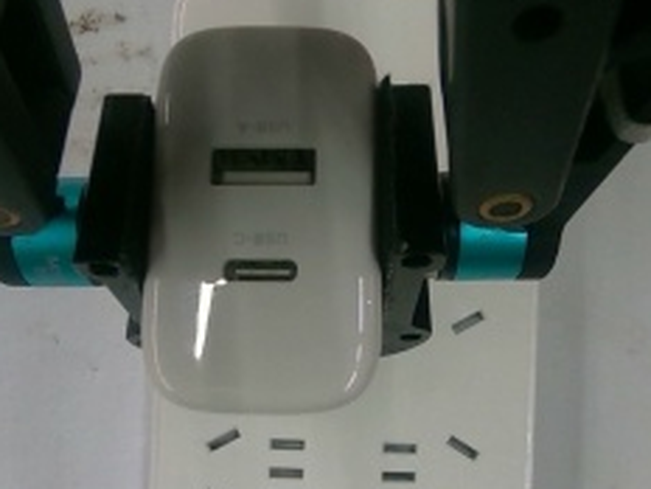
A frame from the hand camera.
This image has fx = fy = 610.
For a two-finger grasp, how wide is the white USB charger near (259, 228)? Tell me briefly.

Somewhere near 2.7 cm.

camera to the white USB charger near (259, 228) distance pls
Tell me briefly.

7.5 cm or so.

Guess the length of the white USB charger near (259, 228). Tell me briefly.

around 4.8 cm

